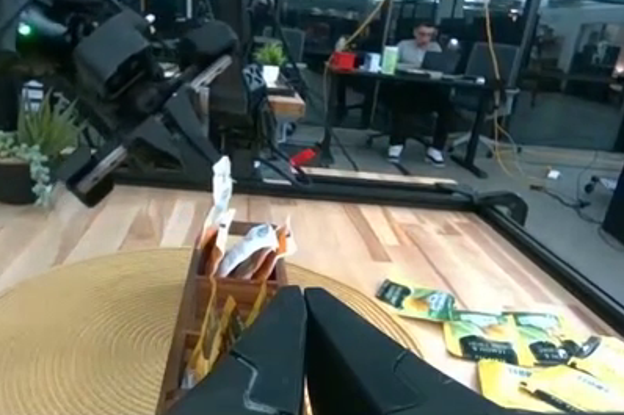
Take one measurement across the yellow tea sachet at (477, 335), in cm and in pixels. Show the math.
Physical size ≈ 6.1 cm
Edge pixels: (445, 332), (516, 340)
Apparent size = √((516 − 445)² + (340 − 332)²) = 71 px
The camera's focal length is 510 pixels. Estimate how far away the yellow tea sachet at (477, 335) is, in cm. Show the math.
Depth = focal length × physical size / apparent size = 510 × 6.1 / 71 = 43.8 cm
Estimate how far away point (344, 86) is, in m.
4.222
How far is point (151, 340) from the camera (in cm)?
39.6
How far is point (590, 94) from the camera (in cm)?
445.9
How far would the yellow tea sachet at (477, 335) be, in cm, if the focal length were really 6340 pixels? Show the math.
Depth = focal length × physical size / apparent size = 6340 × 6.1 / 71 = 544.7 cm
